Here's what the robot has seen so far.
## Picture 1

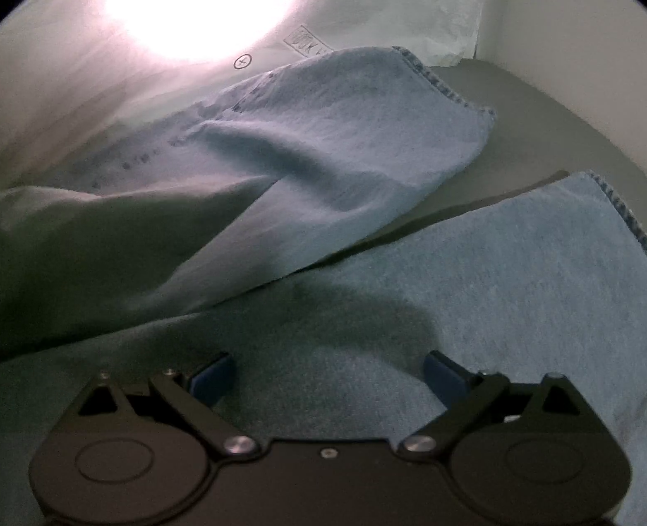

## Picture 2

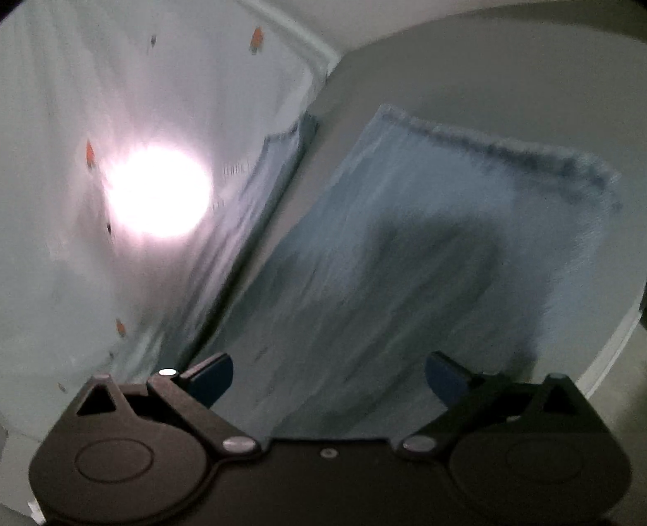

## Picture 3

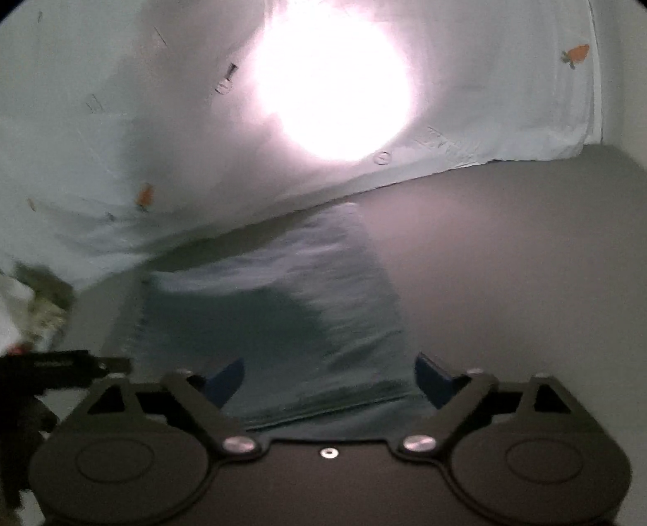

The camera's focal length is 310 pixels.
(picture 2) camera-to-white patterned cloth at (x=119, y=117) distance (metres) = 0.561
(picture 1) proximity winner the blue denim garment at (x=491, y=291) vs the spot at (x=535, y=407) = spot at (x=535, y=407)
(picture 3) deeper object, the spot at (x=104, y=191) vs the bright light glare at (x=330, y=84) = spot at (x=104, y=191)
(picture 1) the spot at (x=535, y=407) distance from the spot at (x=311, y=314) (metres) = 0.119
